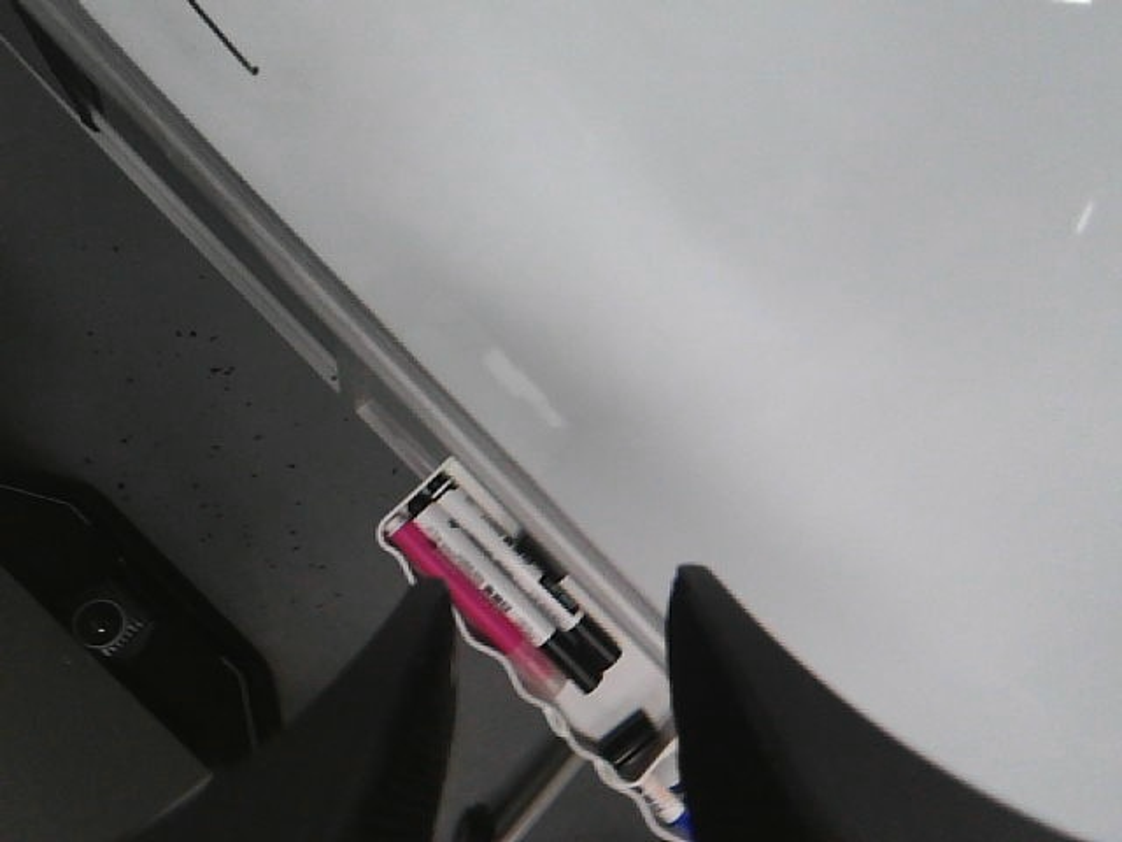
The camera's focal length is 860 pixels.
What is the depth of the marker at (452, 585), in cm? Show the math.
Physical size ≈ 12.8 cm
Endpoints: (396, 527), (556, 692)
Apparent size = √((556 - 396)² + (692 - 527)²) = 230 px
Depth = focal length × physical size / apparent size = 860 × 12.8 / 230 = 47.9 cm
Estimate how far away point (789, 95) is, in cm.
21.8
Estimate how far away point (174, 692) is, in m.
0.91
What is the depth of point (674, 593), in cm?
12.2
